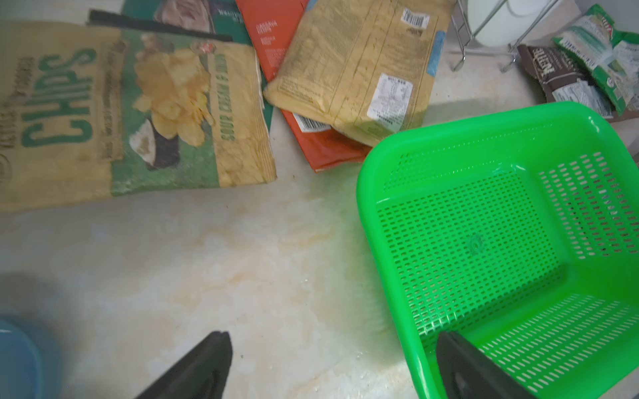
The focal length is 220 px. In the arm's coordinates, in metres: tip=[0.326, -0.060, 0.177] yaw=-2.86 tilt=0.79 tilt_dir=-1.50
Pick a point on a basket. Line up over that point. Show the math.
Basket: at (498, 201)
Going straight down, the gripper lands at: (296, 302)
Offset right in the image ≈ 0.300 m
Offset up in the image ≈ 0.130 m
Image right, in the arm's axes = (cos(yaw), sin(yaw)) = (cos(-2.86), sin(-2.86)) = (-0.961, -0.278)
Image up, in the arm's axes = (-sin(yaw), cos(yaw)) = (0.278, -0.961)
Move = offset right * image right + offset up * image up = 0.300 * (-0.961, -0.278) + 0.130 * (0.278, -0.961) = (-0.252, -0.208) m
Target = tip + move = (0.326, -0.060) + (-0.252, -0.208) = (0.074, -0.268) m
Length of the move = sqrt((-0.252)^2 + (-0.208)^2) = 0.327 m
Lined up before the move (within 0.02 m)? 0.327 >= 0.02, so no
